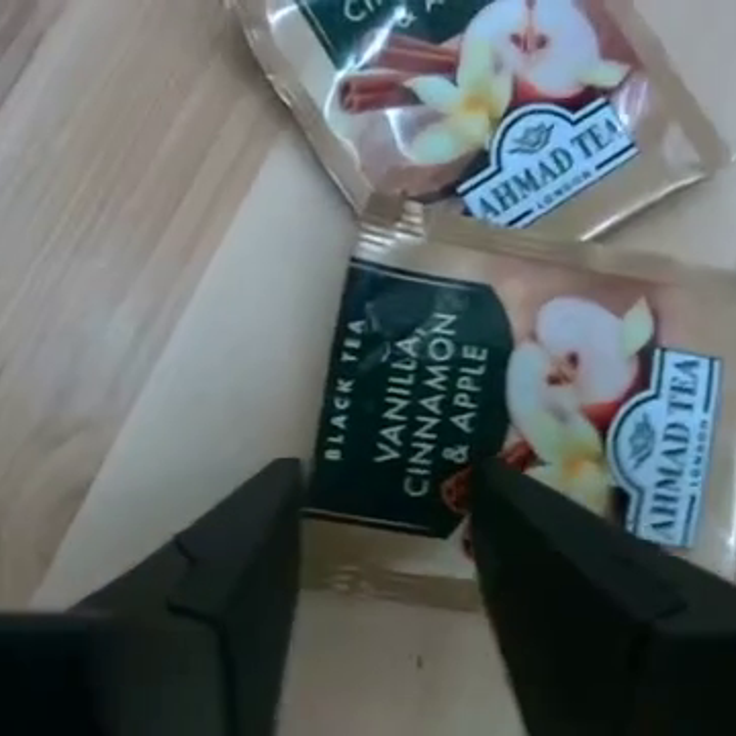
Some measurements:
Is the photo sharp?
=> No, it is rather soft and slightly blurry, though the larger text is still readable.
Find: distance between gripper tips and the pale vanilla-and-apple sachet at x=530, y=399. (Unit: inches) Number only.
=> 1.1
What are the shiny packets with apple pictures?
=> Ahmad Tea sachets
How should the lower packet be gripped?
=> Gently, without crushing or tearing it
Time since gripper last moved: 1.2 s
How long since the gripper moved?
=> The gripper last moved 1.2 seconds ago.
